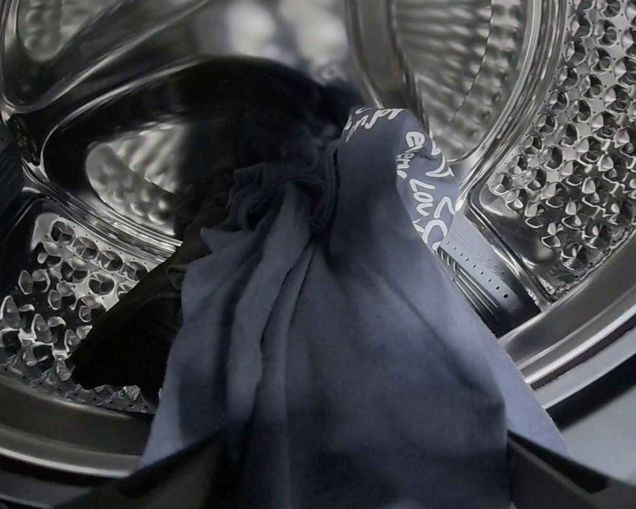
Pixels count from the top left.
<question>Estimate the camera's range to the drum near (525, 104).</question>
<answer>It's 21.1 centimetres away.</answer>
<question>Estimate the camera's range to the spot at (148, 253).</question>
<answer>It's 25.2 centimetres away.</answer>
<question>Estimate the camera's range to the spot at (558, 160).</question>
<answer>It's 18.9 centimetres away.</answer>
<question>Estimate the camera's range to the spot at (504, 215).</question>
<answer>It's 24.8 centimetres away.</answer>
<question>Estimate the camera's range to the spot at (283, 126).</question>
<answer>It's 20.8 centimetres away.</answer>
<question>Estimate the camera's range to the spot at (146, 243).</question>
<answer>It's 25.5 centimetres away.</answer>
